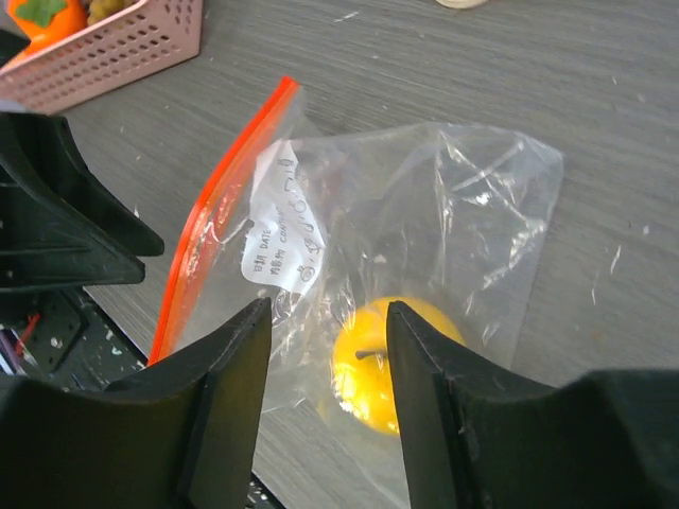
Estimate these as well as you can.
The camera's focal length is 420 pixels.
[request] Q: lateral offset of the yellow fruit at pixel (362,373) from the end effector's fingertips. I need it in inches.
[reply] 0.7 inches right or so.
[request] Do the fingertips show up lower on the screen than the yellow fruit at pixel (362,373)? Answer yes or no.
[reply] No.
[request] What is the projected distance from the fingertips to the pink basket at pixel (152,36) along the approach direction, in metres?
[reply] 0.371 metres from the fingertips.
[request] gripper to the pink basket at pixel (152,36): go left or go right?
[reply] Pretty sure it's left.
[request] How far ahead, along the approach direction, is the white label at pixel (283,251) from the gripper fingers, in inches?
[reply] Roughly 3.2 inches.
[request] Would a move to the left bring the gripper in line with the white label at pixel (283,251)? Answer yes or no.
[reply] yes
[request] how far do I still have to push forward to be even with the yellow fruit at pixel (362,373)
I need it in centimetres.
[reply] Approximately 2.1 centimetres.
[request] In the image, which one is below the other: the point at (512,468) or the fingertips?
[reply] The point at (512,468) appears below the fingertips in the image.
